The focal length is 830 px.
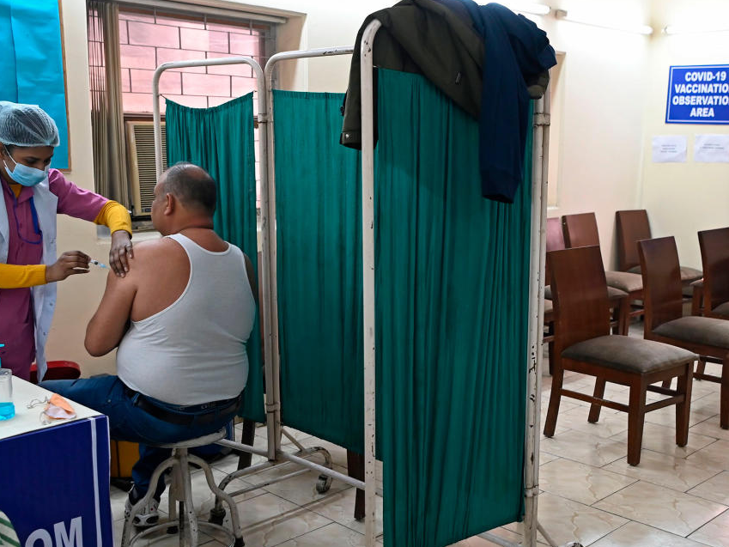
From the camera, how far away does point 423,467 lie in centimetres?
222

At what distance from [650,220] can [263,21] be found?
3.89m

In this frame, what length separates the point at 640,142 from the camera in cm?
676

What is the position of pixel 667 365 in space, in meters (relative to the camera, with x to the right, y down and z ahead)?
(1.38, 0.42, 3.72)

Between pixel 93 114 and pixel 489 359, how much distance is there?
7.65 feet

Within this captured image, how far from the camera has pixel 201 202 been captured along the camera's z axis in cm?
271

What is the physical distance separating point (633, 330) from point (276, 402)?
3977 mm

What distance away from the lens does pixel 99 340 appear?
2.59 m

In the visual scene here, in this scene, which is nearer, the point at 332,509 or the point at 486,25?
the point at 486,25

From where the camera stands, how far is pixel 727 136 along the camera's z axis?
6.26 meters

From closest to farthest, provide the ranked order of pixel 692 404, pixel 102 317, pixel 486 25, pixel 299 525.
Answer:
1. pixel 486 25
2. pixel 102 317
3. pixel 299 525
4. pixel 692 404

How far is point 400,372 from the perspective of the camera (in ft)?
6.95

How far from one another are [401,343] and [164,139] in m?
2.47

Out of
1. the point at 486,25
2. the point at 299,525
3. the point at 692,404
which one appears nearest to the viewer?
the point at 486,25

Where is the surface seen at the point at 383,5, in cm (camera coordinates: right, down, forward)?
(11, -149, 464)

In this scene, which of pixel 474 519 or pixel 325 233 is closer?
pixel 474 519

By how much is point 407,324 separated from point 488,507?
0.70 meters

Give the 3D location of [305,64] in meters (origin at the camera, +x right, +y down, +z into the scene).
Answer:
(-0.31, -1.10, 4.39)

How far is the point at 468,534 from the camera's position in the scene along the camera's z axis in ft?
7.85

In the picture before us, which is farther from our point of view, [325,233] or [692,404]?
[692,404]

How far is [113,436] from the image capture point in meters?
2.65

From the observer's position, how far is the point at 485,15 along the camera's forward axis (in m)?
2.15

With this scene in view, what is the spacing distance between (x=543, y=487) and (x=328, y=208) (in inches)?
59.5
